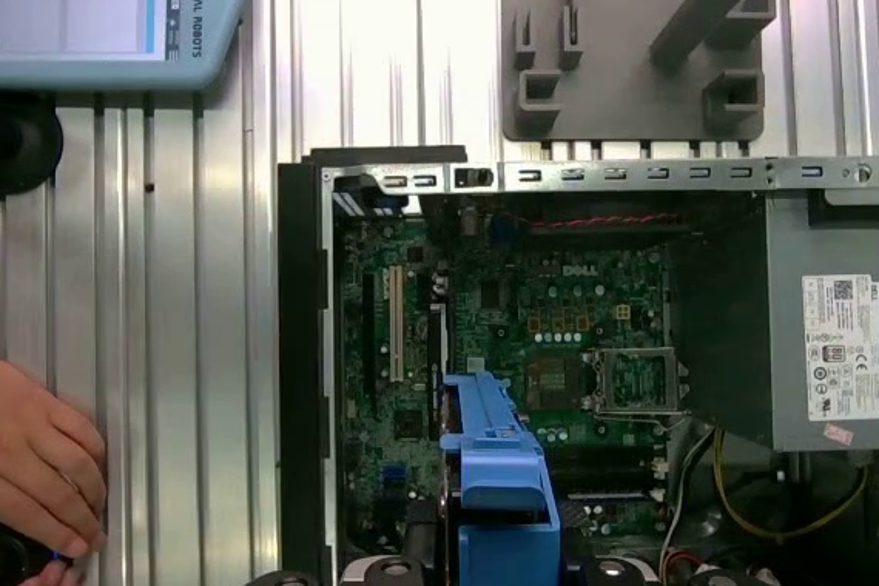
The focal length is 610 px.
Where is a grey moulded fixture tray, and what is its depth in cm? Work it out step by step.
Pixel: (636, 17)
Edges: (501, 28), (762, 28)
Apparent size = 762 - 501 = 261 px
Physical size ≈ 19.9 cm
Distance from the camera = focal length × physical size / apparent size = 610 × 19.9 / 261 = 46.5 cm
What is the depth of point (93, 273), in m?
0.486
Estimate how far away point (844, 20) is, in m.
0.496
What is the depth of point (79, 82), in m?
0.458
